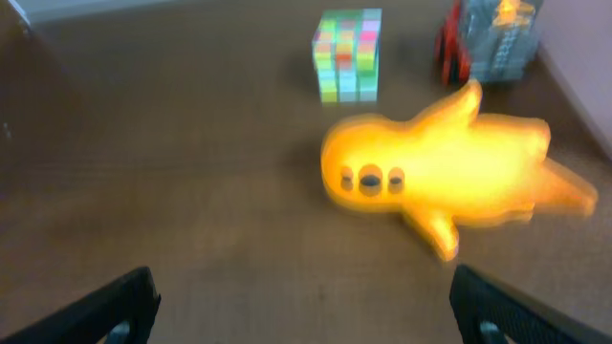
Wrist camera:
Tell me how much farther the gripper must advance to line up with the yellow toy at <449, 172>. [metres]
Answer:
0.094 metres
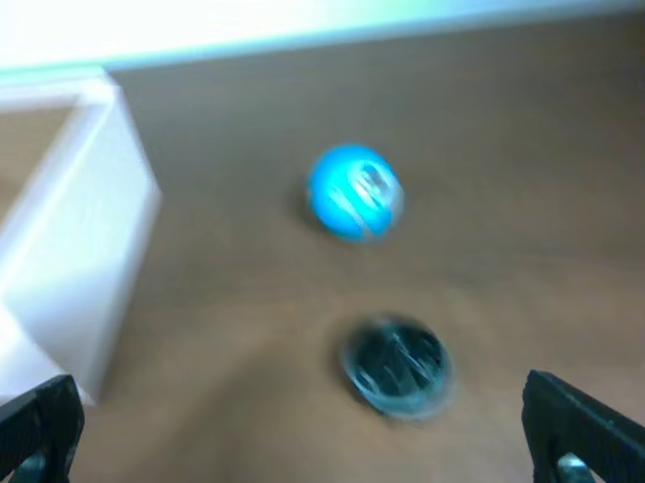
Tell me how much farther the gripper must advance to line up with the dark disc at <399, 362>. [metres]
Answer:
0.102 metres
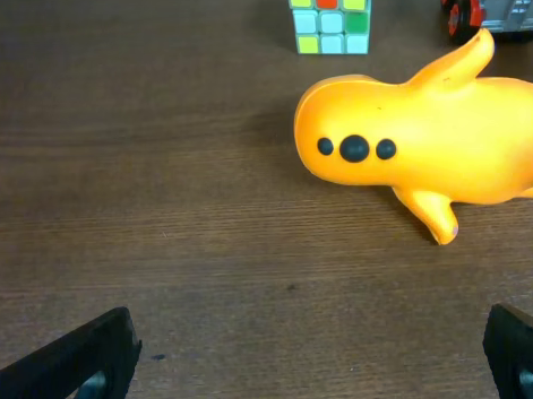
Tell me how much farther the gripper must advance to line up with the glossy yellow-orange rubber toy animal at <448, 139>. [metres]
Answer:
0.097 metres
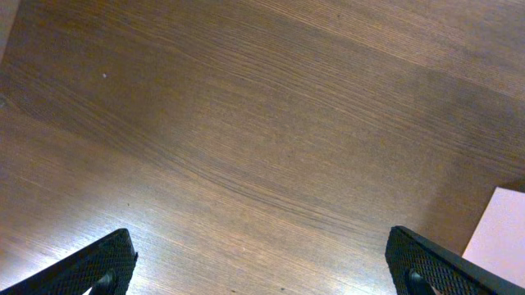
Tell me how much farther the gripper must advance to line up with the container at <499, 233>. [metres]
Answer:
0.191 metres
